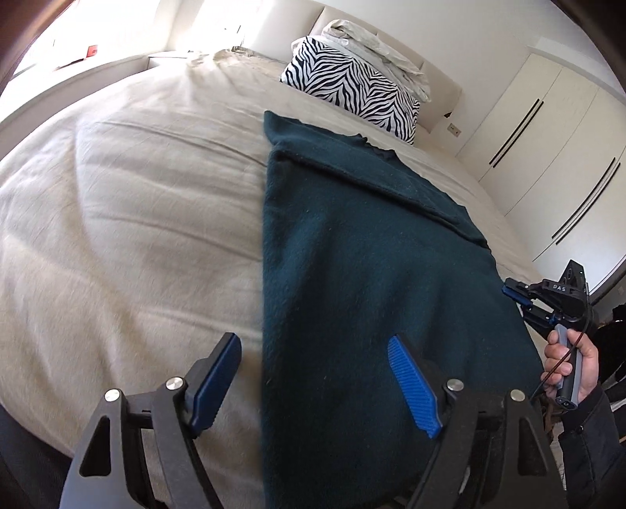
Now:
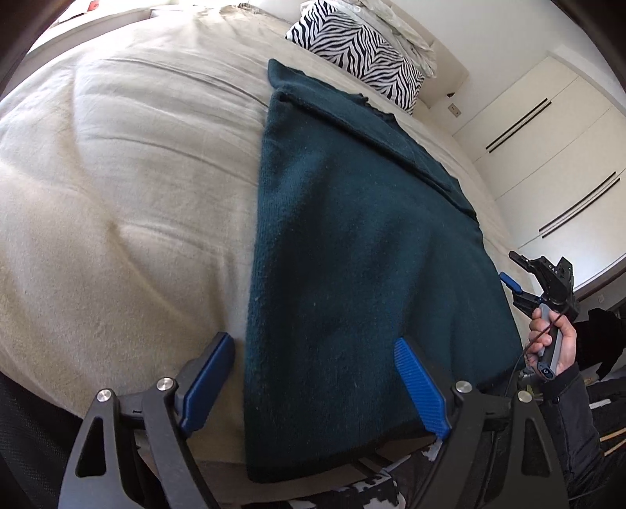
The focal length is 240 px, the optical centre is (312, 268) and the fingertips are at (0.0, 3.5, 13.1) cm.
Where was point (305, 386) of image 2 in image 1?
[320, 454]
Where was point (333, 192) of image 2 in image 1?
[338, 257]
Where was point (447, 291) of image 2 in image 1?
[460, 337]
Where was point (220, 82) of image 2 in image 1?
[216, 146]
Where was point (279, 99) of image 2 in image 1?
[277, 159]
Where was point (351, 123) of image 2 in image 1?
[352, 173]
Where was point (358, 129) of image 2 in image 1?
[360, 177]
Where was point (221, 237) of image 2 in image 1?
[230, 320]
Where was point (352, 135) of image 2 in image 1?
[353, 185]
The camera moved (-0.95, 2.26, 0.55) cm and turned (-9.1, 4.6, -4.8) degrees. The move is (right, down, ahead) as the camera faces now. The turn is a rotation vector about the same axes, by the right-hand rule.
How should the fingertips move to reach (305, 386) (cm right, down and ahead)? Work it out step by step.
In image 1: (320, 454)
Lens distortion: too large to triangulate
Depth by eye: about 10.6 cm
Right of the camera: about -0.3 cm
Down from the camera: about 5.7 cm
Offset = (right, down, depth) - fingertips = (-0.3, 5.7, 10.6) - (0.0, 3.5, 13.1) = (-0.3, 2.2, -2.5) cm
If I closed now, would that point be between the fingertips? maybe
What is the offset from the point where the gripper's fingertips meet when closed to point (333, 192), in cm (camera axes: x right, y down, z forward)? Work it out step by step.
In image 1: (338, 257)
Lens distortion: too large to triangulate
Depth by eye: about 18.6 cm
Right of the camera: about 1.7 cm
Down from the camera: about -6.1 cm
Offset = (right, down, depth) - fingertips = (1.7, -6.1, 18.6) - (0.0, 3.5, 13.1) = (1.7, -9.6, 5.5) cm
If I closed now, would that point be between the fingertips? no
